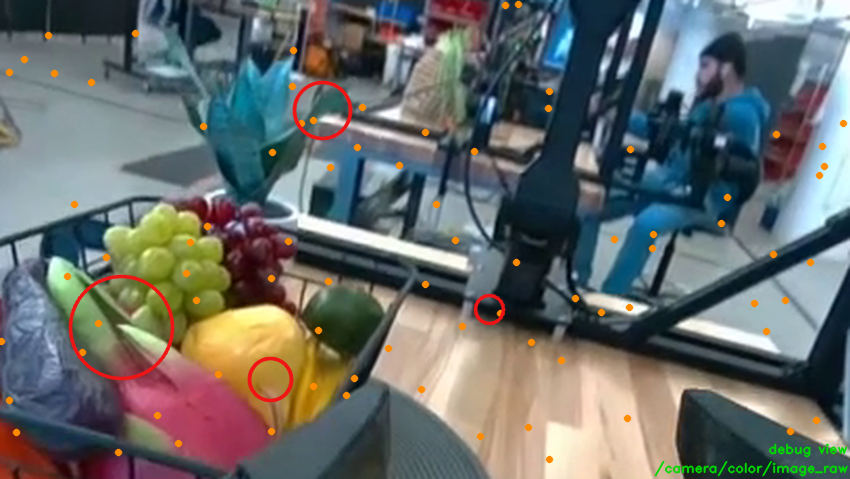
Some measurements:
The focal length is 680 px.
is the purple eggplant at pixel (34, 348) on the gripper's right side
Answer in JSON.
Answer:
{"value": false}
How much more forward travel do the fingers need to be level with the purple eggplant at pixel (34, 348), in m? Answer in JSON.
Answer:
{"value_m": 0.159}
